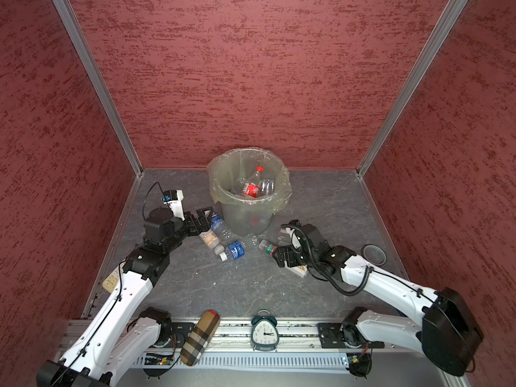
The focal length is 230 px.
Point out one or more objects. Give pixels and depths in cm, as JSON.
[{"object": "plaid cylindrical case", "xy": [196, 342], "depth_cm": 71.1}, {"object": "aluminium front rail", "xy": [227, 334], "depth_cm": 77.0}, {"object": "green alarm clock", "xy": [264, 333], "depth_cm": 72.8}]
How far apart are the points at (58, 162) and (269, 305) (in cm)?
83.5
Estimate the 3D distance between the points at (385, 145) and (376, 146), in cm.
5.2
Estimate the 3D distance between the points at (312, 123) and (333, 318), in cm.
77.9
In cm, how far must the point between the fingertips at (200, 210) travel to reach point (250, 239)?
26.4
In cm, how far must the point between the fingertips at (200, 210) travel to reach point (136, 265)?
27.8
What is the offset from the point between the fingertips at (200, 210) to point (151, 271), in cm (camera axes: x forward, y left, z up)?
-24.7, 6.7, -11.4
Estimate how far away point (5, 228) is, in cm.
56.5
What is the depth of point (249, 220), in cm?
94.5
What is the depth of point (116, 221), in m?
1.077
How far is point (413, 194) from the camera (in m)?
0.904
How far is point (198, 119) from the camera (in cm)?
103.4
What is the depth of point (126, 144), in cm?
112.4
